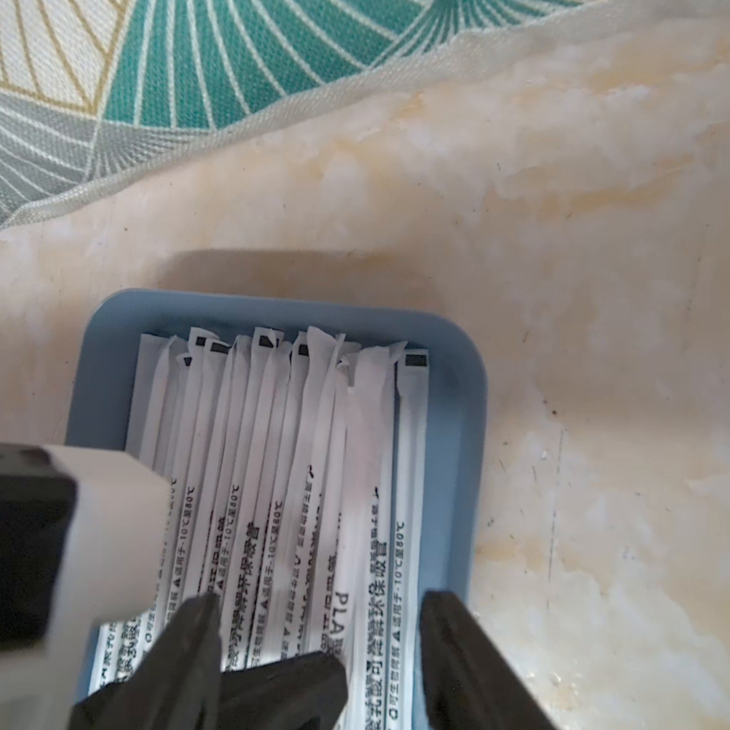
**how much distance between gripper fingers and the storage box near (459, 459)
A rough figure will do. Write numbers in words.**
thirteen centimetres

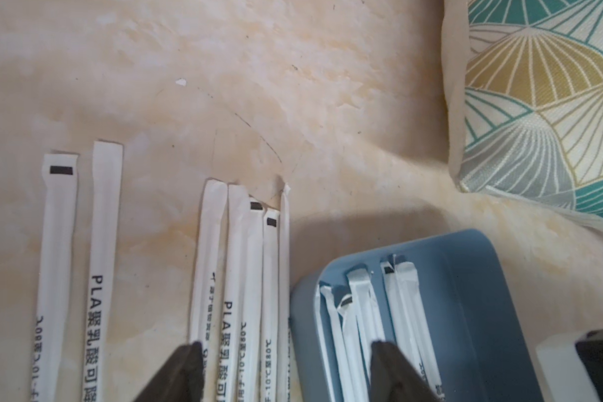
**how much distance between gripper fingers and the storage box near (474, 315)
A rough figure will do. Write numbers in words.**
twenty-six centimetres

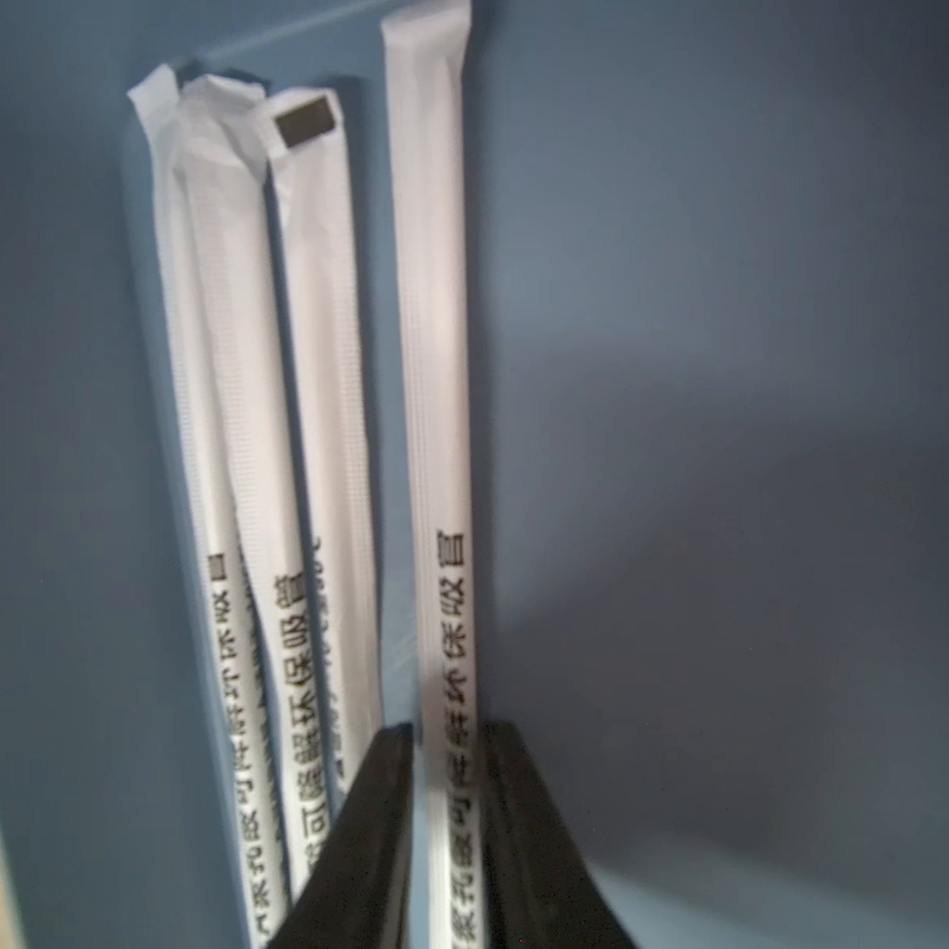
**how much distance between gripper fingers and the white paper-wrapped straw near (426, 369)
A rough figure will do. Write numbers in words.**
seven centimetres

